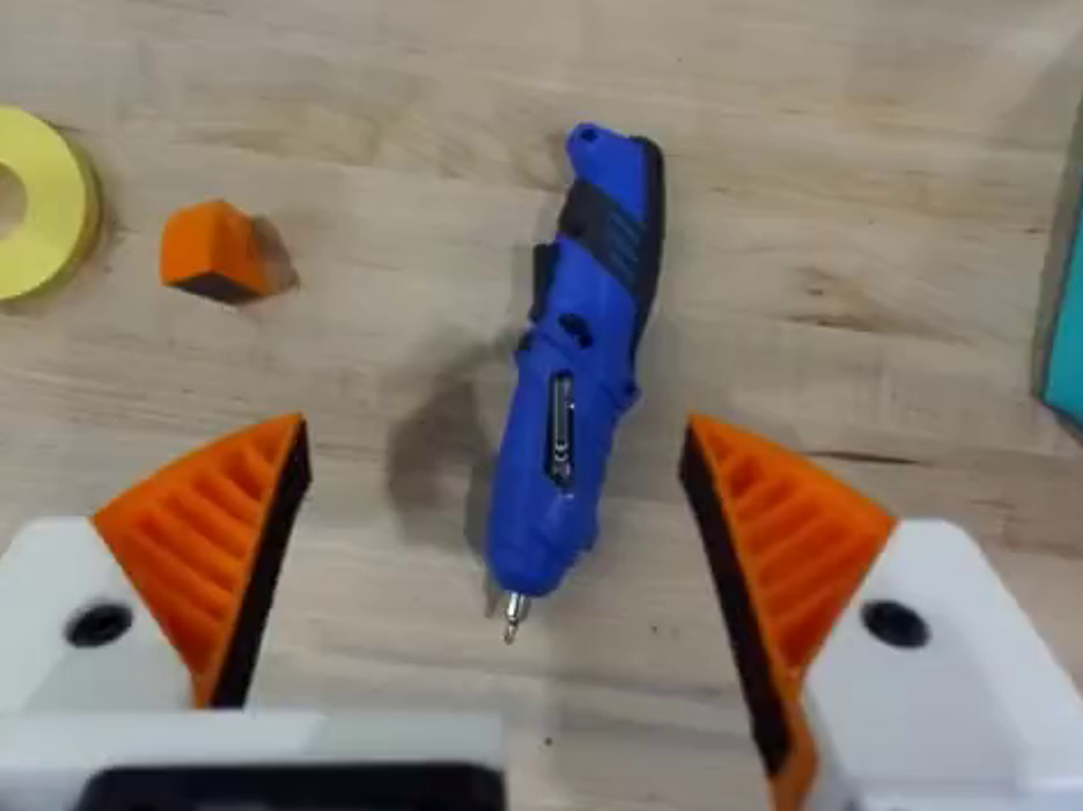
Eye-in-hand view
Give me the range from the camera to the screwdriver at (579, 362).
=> 0.355 m.
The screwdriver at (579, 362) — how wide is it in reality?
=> 0.054 m.
